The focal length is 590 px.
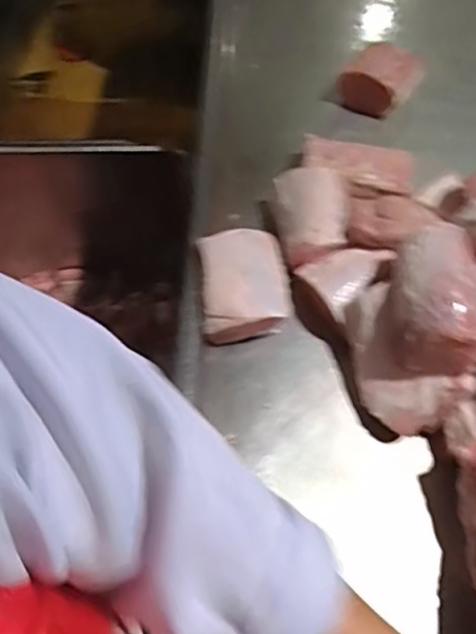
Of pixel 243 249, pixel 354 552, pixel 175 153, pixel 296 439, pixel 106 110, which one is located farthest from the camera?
pixel 106 110

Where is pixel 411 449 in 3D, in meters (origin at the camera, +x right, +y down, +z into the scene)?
(0.219, 0.166, 0.756)

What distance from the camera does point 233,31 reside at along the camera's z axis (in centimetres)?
147.2

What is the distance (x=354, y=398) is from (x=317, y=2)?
123.8cm

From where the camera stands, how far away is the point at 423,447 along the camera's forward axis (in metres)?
0.75

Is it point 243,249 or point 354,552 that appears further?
point 243,249

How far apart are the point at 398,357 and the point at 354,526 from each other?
0.21 m

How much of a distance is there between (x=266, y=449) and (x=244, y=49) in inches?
45.40

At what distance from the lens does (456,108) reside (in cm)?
119.1

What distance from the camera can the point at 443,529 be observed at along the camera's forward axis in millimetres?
698

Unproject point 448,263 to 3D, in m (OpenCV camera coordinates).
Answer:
(0.259, -0.066, 0.725)

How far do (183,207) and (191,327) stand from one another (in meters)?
0.68

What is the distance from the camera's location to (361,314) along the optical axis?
780mm

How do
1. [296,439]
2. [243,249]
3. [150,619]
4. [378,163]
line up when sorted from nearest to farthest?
1. [150,619]
2. [296,439]
3. [243,249]
4. [378,163]

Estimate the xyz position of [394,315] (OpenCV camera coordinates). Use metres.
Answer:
(0.193, -0.003, 0.729)

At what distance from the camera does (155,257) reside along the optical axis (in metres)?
1.51

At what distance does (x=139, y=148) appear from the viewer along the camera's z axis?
4.219 feet

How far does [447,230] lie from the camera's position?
76.2 cm

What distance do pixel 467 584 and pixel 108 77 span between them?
7.956 ft

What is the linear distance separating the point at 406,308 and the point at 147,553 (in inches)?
18.77

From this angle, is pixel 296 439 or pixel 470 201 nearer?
pixel 296 439

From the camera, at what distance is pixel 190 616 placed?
36.1 centimetres

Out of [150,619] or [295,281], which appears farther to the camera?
[295,281]
